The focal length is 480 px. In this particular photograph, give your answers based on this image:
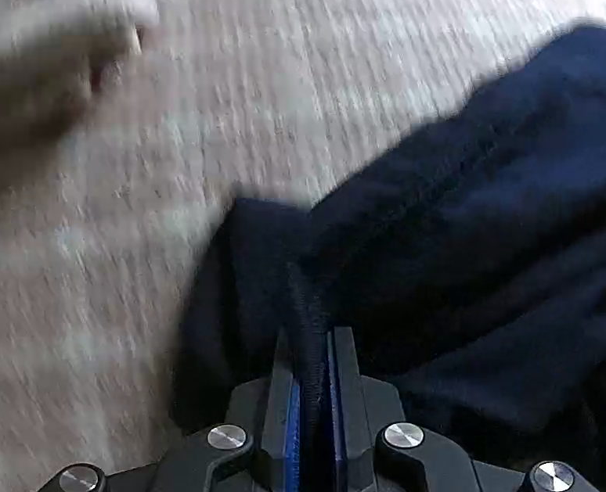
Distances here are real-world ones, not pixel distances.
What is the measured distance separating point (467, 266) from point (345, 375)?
0.055 metres

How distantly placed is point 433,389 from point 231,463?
0.069m

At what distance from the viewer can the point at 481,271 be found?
129 millimetres

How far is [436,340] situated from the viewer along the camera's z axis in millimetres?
129

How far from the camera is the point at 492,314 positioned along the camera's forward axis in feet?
0.432

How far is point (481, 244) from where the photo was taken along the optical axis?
0.129 metres

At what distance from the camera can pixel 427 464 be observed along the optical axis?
67 millimetres

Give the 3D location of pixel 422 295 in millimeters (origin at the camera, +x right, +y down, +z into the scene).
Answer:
(32, 13, 126)

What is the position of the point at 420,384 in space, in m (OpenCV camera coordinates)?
(0.031, 0.037, 0.123)

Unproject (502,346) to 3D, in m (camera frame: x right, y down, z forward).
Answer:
(0.057, 0.030, 0.128)

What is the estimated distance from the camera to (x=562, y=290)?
13.3 centimetres

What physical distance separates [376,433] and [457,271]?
64 millimetres

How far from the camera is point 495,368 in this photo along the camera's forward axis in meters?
0.126

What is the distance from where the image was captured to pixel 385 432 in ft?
0.245

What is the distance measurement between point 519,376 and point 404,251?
0.051m

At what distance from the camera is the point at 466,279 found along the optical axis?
5.07 inches
